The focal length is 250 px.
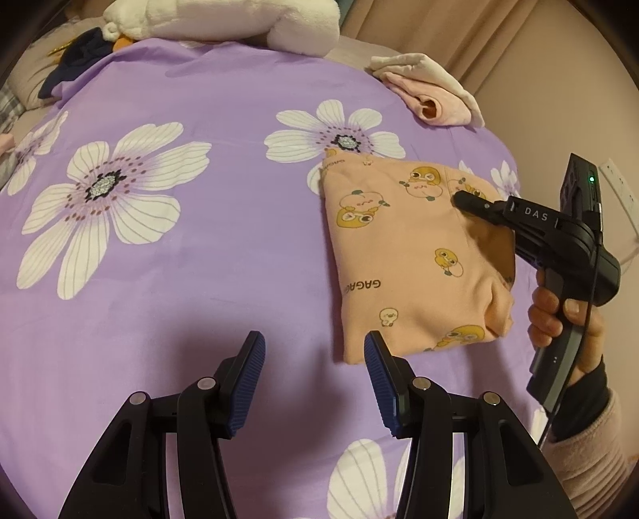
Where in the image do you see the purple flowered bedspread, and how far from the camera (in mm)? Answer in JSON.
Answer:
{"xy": [208, 279], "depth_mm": 179}

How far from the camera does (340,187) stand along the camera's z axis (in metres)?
0.230

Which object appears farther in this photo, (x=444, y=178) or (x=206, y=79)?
(x=206, y=79)

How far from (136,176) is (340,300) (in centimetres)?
25.1

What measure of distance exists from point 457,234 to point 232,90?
1.319ft

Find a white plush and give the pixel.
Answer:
(224, 24)

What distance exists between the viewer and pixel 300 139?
1.015 ft

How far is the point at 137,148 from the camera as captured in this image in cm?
21.5

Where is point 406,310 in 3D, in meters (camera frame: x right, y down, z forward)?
(0.063, 0.026, 0.168)

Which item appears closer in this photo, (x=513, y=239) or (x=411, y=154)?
(x=513, y=239)

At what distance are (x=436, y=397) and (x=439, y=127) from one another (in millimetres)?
588

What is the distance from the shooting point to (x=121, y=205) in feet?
0.585

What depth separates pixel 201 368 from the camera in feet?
0.479

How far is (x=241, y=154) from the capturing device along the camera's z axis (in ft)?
0.849

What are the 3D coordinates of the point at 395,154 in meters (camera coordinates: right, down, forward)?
(0.130, -0.204, 0.370)

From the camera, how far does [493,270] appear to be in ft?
0.601

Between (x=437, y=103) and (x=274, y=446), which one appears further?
(x=437, y=103)

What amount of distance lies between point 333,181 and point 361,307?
133mm

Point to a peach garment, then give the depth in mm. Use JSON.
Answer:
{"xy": [399, 255], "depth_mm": 180}

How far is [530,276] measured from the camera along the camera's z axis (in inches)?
14.53
